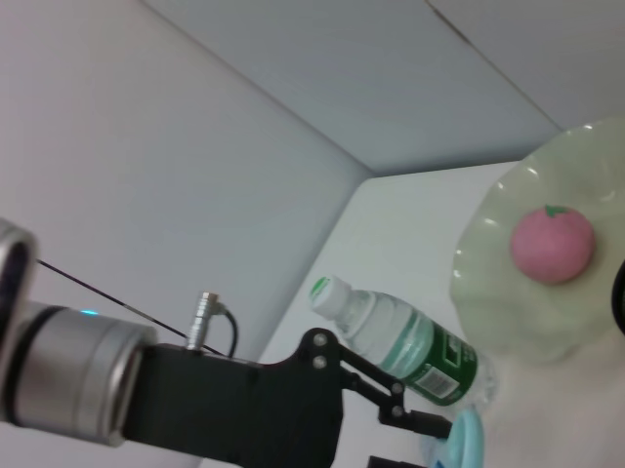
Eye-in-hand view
Query: Please tell me the depth of the point at 342,77 as seen from the camera.
1) 41.0 cm 2) 71.4 cm
Result: 2
Query: In this picture, how far from the camera is the point at 578,279?
1) 48.8 cm 2) 19.8 cm 3) 31.1 cm
Result: 1
Query: Along the viewing direction, how far away is the point at 150,163?
1) 83.6 cm 2) 175.7 cm
Result: 1
Query: Estimate the camera's range to the point at 24,452.
1) 76.8 cm 2) 52.4 cm 3) 165.0 cm 4) 112.6 cm
Result: 1
Query: Do you think the point at 313,447 or the point at 500,244 is closer to the camera?
1) the point at 313,447 2) the point at 500,244
Result: 1
Query: How far apart are the point at 500,244 and the point at 150,163 in real space, point to point?
1) 50.8 cm 2) 96.8 cm 3) 184.2 cm 4) 26.7 cm
Result: 1
Query: Please compute the straight-line distance between the point at 24,452 and the point at 437,181.
1) 63.6 cm 2) 25.2 cm 3) 15.8 cm 4) 40.0 cm
Result: 1
Query: Depth estimate for the point at 437,181, please.
1) 76.4 cm 2) 42.4 cm
Result: 1
